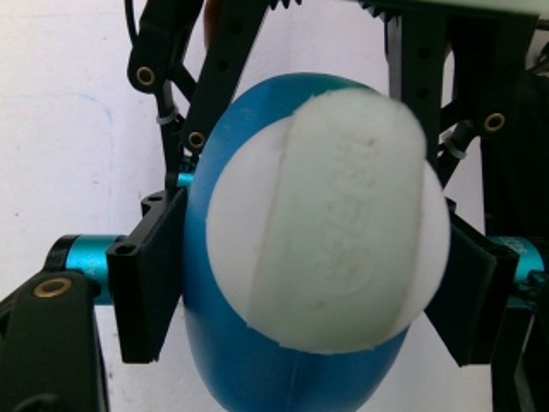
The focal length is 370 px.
- How far back from the lens is the cap at 326,224? I need it in mm.
- 61 mm
- Estimate the camera's range to pixel 491,100. I need it in mm.
- 111 mm
- Along the viewing direction, how far away is pixel 330,349? I need it in mm.
- 65 mm
- Which object has the greater depth, pixel 421,105 or pixel 325,316?
- pixel 421,105
